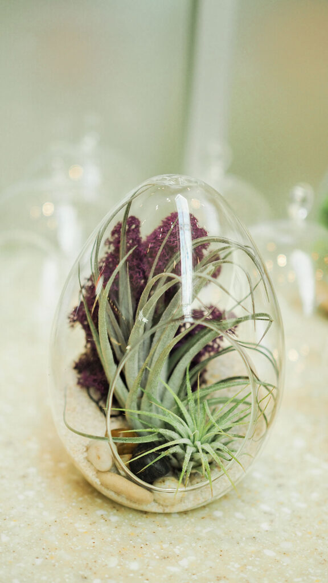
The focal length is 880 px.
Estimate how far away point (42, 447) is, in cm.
48.8
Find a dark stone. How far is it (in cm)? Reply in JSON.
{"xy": [151, 468], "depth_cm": 40.7}
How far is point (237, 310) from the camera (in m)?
0.416
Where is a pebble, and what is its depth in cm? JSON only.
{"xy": [125, 488], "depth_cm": 41.4}
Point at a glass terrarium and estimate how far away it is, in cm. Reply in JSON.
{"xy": [165, 350], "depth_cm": 40.2}
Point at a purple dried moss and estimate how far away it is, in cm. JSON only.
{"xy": [137, 286], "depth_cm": 40.2}
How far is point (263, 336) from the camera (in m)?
0.427
